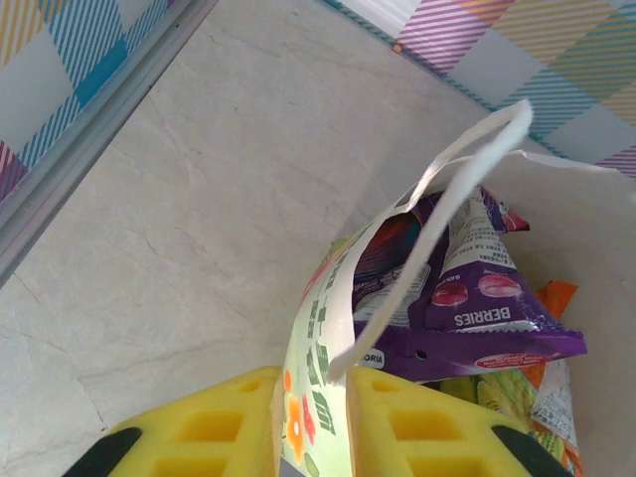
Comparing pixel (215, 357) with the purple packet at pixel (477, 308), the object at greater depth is pixel (215, 357).
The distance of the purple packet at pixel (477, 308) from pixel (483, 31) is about 44.0 cm.
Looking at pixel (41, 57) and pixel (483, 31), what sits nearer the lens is pixel (41, 57).
